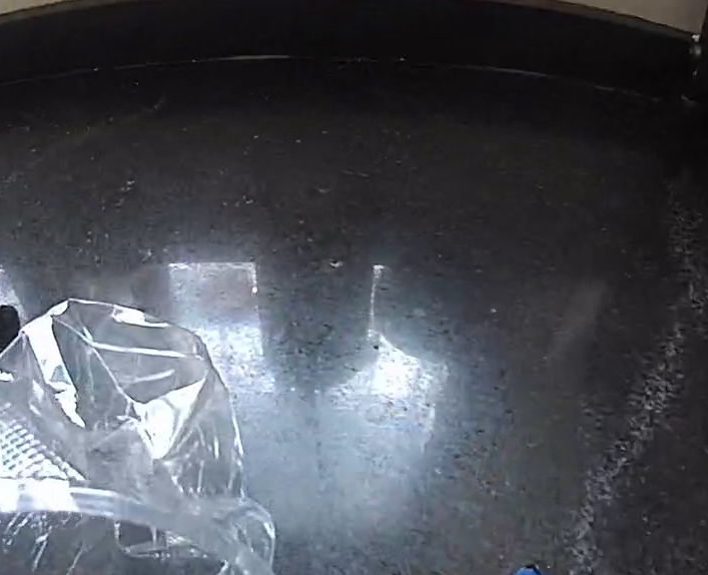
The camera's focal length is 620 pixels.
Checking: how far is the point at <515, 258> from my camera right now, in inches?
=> The point at <515, 258> sits about 8.0in away.
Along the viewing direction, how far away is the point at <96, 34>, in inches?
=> Estimated at 11.5in.
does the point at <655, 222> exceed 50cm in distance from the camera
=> No.
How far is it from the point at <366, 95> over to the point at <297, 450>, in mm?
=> My estimate is 186mm.
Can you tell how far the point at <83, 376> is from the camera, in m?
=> Approximately 0.111m.
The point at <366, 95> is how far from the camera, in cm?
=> That's 28.0cm.
